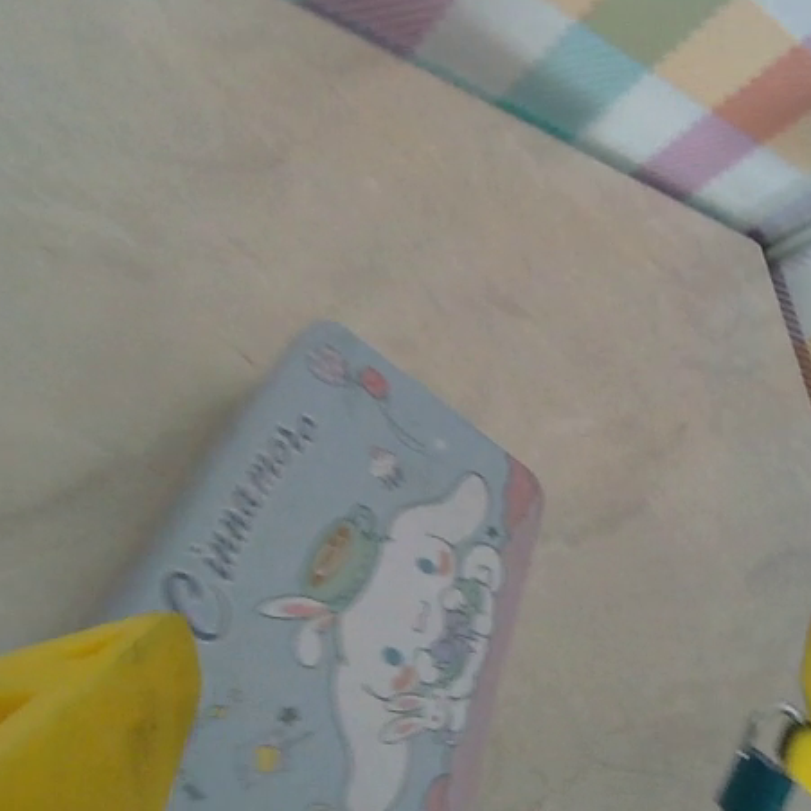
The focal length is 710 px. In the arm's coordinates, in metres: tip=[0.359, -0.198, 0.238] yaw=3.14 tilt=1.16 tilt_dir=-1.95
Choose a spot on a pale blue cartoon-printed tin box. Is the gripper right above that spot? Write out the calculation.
Pale blue cartoon-printed tin box: at (342, 558)
Going straight down, the gripper lands at: (70, 757)
Error right in the picture ≈ 0.050 m
Error up in the picture ≈ 0.058 m
Picture right, in the arm's axes = (cos(yaw), sin(yaw)) = (cos(3.14), sin(3.14)) = (-1.000, 0.002)
Picture up, in the arm's axes = (-sin(yaw), cos(yaw)) = (-0.002, -1.000)
Move = error right · picture right + error up · picture up = 0.050 · (-1.000, 0.002) + 0.058 · (-0.002, -1.000) = (-0.050, -0.058) m
Goal = tip + move = (0.359, -0.198) + (-0.050, -0.058) = (0.309, -0.256) m
Length of the move = √((-0.050)² + (-0.058)²) = 0.077 m
Lined up (within 0.02 m)? 0.077 ≥ 0.02, so no
